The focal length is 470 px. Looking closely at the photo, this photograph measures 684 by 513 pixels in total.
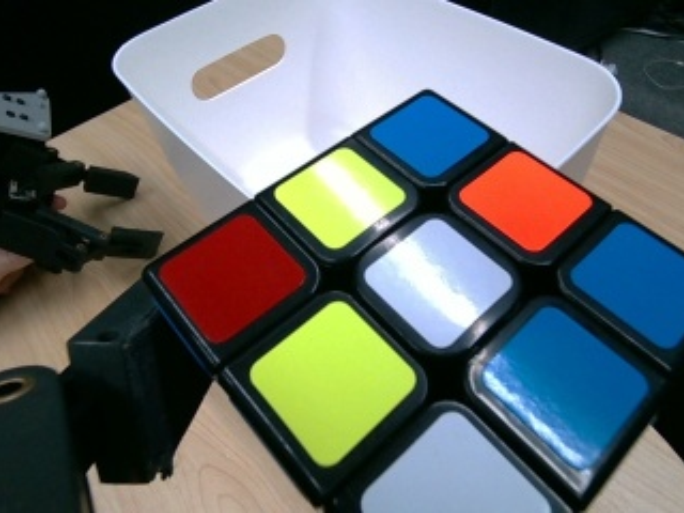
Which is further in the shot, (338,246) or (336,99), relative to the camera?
(336,99)

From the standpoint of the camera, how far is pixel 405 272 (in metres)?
0.07

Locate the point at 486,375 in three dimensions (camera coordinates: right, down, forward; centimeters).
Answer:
(1.9, 1.6, 6.0)

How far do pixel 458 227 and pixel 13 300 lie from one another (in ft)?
1.35

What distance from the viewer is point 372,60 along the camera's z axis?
363 millimetres

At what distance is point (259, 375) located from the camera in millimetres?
63

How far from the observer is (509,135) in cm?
30.1

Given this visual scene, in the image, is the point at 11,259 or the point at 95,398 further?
the point at 11,259

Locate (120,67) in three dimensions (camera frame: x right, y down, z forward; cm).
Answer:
(-13.3, -11.4, 28.7)

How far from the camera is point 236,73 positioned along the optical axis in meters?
0.54

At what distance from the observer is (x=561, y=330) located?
0.06 metres

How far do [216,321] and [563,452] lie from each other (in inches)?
1.91

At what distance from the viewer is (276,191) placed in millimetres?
79

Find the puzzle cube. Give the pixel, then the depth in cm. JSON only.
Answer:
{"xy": [443, 289], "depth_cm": 6.7}

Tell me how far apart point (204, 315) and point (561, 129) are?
26.2cm

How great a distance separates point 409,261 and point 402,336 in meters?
0.01

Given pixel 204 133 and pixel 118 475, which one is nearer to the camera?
pixel 118 475

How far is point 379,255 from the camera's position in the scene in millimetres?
71
